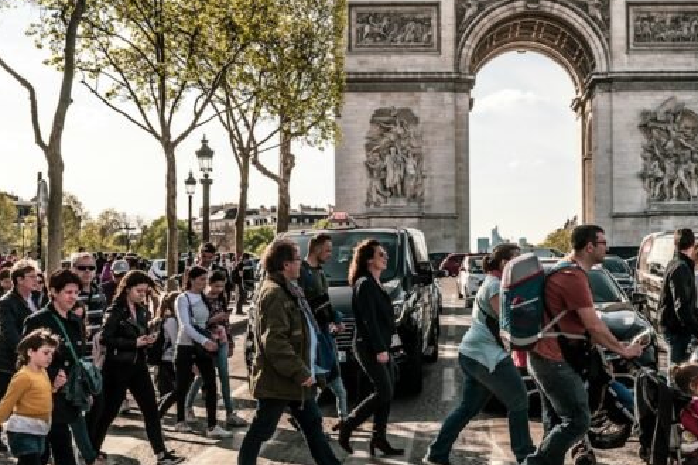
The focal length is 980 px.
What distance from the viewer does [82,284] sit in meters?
7.57

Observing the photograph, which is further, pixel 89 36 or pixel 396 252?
pixel 89 36

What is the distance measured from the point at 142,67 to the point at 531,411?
696 inches

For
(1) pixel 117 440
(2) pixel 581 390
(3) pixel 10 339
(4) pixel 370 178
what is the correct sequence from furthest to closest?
(4) pixel 370 178, (1) pixel 117 440, (3) pixel 10 339, (2) pixel 581 390

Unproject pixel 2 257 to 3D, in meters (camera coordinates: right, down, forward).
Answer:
(-8.54, 0.63, 25.00)

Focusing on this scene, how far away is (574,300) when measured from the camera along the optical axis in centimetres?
601

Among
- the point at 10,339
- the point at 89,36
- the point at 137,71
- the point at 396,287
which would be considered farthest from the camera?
the point at 137,71

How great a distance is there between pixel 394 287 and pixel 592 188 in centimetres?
2659

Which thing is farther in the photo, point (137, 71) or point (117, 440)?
point (137, 71)

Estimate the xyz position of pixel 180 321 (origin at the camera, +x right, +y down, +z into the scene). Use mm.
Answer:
(-1597, 849, 9494)

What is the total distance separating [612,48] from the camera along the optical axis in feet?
117

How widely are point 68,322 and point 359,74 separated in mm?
29460

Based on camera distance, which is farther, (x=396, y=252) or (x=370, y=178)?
(x=370, y=178)

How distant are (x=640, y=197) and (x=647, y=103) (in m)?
3.45

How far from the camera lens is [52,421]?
662cm

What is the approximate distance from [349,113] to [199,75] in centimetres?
1201

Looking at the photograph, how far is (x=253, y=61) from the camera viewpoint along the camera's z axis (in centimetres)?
2716

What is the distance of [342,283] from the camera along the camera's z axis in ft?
40.8

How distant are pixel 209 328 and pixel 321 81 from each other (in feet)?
77.1

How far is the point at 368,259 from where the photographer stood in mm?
8066

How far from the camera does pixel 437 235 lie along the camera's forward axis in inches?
1416

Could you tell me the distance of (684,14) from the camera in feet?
116

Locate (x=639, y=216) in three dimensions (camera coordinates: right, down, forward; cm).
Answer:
(1054, -57, 3481)
